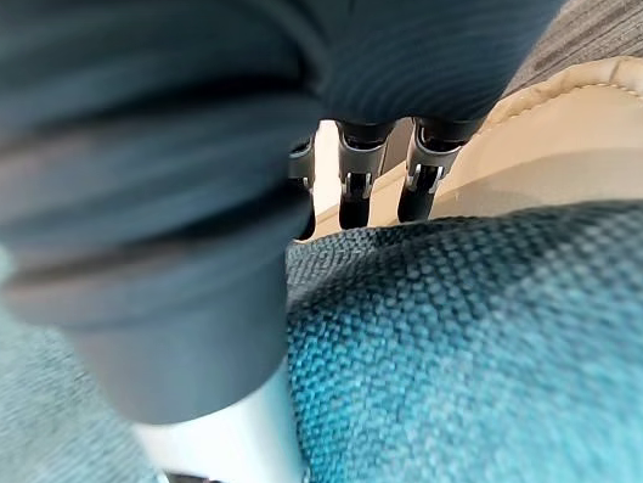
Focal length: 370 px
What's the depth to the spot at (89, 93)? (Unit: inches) The depth at the spot at (89, 93) is 1.6 in.
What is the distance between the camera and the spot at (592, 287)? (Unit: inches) The distance between the camera and the spot at (592, 287) comes out to 2.8 in.
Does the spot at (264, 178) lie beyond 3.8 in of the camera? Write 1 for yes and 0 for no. 0
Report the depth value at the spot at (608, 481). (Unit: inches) Along the camera's viewing axis, the spot at (608, 481) is 2.3 in out.
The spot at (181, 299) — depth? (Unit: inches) The depth at the spot at (181, 299) is 2.1 in.
